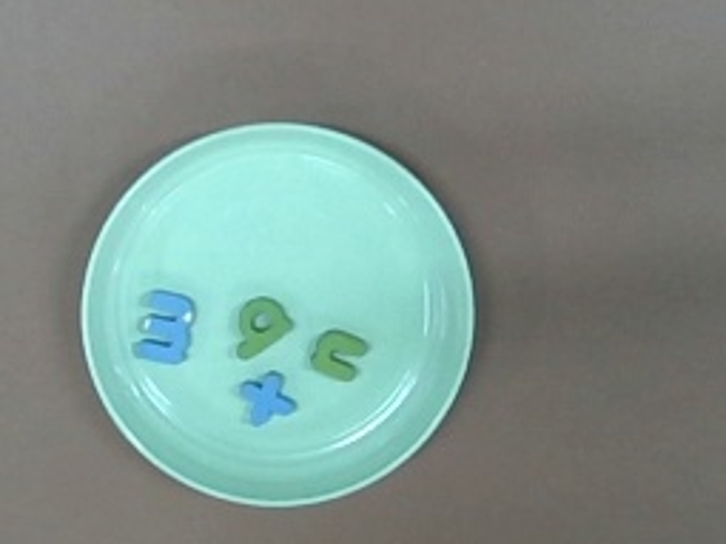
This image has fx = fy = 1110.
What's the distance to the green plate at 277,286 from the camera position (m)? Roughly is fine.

0.58 meters

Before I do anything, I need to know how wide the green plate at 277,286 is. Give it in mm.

200 millimeters

